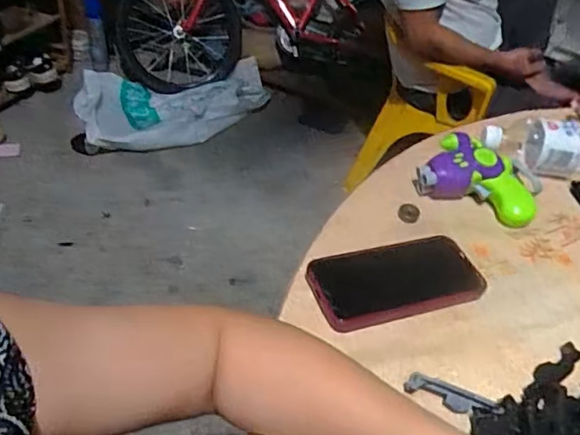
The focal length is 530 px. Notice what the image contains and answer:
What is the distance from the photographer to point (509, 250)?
0.55 meters

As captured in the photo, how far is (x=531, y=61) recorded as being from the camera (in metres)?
1.32

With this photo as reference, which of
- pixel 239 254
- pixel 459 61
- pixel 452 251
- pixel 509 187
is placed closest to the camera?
pixel 452 251

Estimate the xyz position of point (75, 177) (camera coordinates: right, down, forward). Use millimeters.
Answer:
(-637, -117, 1584)

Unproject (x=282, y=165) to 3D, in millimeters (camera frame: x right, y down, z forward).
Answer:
(-23, -169, 1725)

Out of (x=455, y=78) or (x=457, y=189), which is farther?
(x=455, y=78)

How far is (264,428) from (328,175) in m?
1.38

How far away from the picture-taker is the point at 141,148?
1633 mm

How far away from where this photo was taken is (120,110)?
1.67 metres

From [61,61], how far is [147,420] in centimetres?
175.3

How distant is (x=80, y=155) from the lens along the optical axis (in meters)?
1.61

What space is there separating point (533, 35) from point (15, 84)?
5.239 ft

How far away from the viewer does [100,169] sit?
5.340 ft

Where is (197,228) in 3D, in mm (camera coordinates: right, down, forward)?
(-263, 33, 1522)

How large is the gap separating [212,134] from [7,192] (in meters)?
0.64

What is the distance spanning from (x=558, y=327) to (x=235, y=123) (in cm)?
144.5

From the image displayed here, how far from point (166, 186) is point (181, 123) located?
272mm

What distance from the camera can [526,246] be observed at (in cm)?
55.7

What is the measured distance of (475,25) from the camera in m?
1.34

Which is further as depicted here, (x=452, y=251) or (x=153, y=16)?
(x=153, y=16)

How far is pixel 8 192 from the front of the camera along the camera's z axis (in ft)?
4.82

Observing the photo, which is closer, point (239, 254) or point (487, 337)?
point (487, 337)

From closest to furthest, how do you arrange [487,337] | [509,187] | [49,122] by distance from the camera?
[487,337], [509,187], [49,122]
